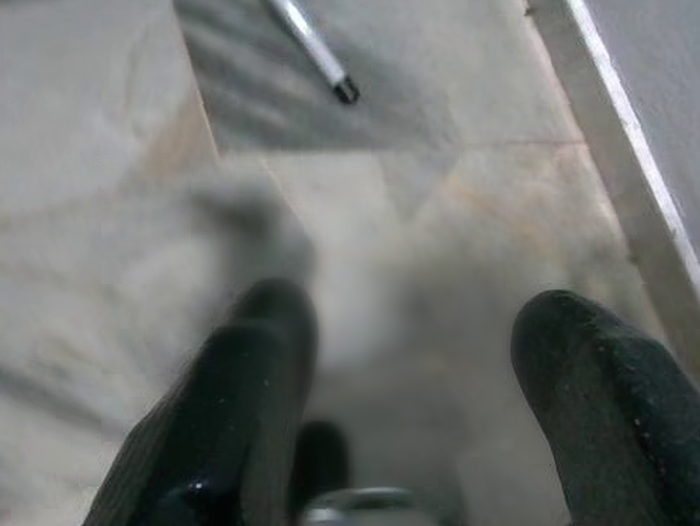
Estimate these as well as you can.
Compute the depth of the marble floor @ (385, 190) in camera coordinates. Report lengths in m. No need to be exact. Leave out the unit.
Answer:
0.74
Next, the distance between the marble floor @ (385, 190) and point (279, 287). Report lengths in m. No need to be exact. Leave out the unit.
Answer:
0.65
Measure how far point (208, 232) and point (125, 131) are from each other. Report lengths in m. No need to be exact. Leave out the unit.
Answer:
0.17
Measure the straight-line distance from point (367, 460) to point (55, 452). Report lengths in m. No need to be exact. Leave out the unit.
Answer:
0.34
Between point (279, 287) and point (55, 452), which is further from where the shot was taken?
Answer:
point (55, 452)
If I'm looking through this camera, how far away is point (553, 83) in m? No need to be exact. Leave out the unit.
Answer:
0.79
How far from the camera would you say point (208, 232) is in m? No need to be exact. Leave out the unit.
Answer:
0.70
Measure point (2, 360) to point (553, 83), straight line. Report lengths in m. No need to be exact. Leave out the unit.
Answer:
0.78
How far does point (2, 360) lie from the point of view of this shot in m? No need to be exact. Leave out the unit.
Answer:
0.66
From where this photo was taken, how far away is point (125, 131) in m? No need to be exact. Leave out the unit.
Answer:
0.73
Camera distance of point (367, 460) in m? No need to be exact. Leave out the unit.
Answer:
0.66
